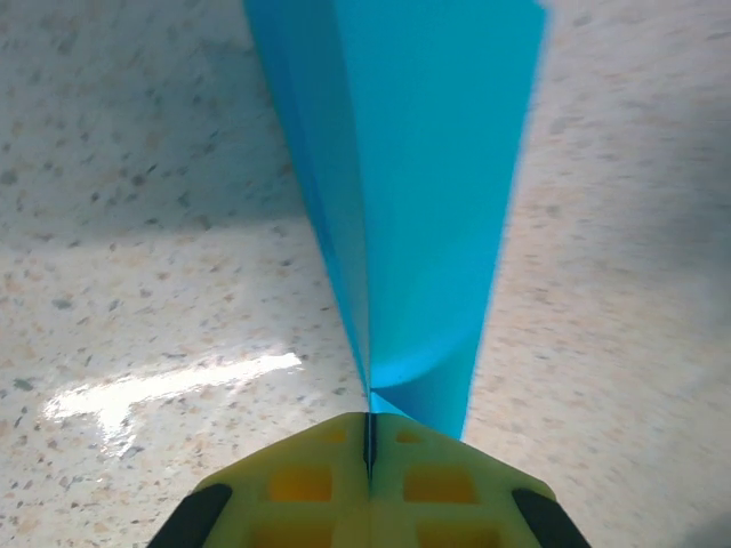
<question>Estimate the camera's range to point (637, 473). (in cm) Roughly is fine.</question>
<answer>26 cm</answer>
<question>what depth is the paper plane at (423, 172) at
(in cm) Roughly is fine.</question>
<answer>15 cm</answer>
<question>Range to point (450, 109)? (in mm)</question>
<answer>152 mm</answer>
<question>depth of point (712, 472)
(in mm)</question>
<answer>300 mm</answer>
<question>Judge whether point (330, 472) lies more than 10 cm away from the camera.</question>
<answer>no</answer>
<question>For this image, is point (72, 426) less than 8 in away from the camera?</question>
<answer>yes</answer>
